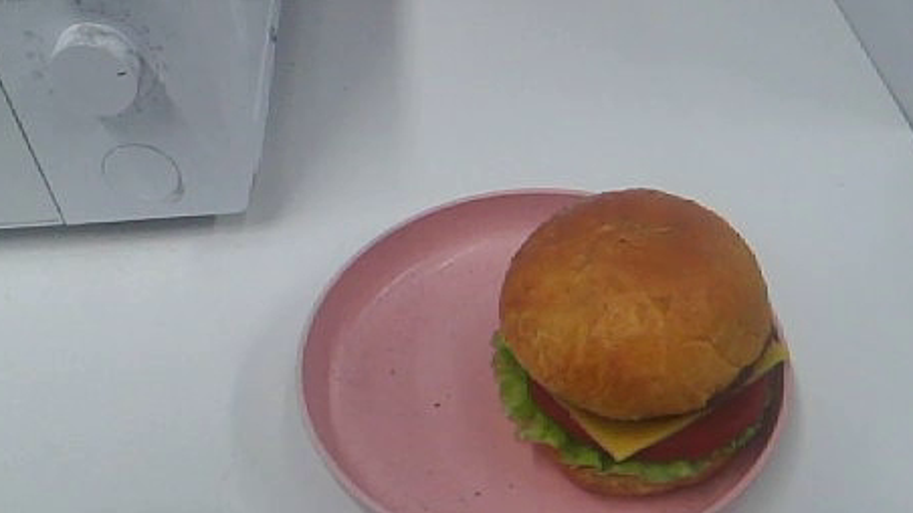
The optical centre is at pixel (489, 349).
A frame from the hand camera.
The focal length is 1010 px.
> Using a camera-centered coordinate system with x right, y down, z forward, where is the burger, in centimeters?
(5.0, 0.0, 33.6)
